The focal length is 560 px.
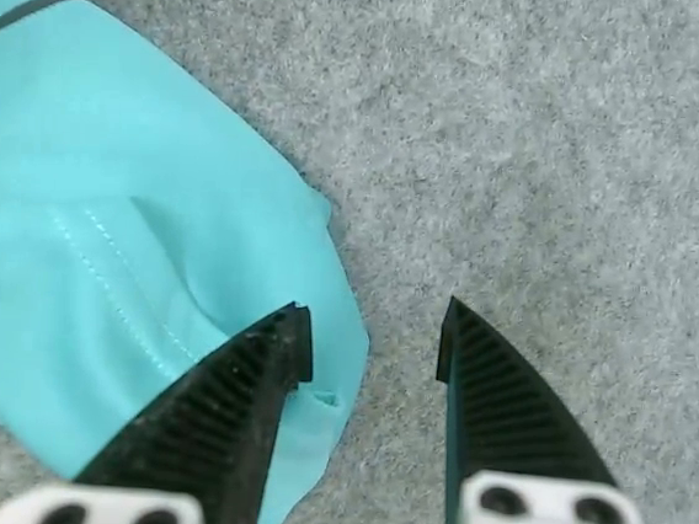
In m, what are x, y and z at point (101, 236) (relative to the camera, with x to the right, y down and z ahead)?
(-0.066, -0.007, 0.150)

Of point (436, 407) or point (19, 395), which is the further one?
point (436, 407)

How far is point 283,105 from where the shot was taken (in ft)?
0.589

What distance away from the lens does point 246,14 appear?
0.565 ft

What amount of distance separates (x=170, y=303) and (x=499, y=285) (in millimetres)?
120

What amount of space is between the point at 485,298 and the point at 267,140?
0.325 ft

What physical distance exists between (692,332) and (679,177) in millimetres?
67

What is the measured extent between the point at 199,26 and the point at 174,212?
0.197 ft

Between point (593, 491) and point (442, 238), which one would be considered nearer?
point (593, 491)

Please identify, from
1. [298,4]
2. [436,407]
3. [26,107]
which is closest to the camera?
[26,107]

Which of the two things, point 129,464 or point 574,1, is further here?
point 574,1

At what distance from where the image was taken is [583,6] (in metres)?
0.204

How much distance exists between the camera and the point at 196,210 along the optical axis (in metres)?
0.156

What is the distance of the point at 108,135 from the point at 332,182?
7.1cm

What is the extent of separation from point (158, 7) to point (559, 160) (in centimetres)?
14.9

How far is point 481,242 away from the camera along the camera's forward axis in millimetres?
207

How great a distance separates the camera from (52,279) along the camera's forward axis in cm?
14.7

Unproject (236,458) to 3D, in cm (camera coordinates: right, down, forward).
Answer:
(-1.8, 3.1, 8.9)

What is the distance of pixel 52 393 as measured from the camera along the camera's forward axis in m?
0.148

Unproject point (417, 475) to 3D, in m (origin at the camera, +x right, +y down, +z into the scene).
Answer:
(0.026, 0.080, 0.214)

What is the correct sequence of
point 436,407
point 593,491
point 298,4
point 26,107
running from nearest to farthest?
point 593,491, point 26,107, point 298,4, point 436,407

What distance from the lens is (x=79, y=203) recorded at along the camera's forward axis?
5.85 inches

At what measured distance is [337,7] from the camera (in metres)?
0.180
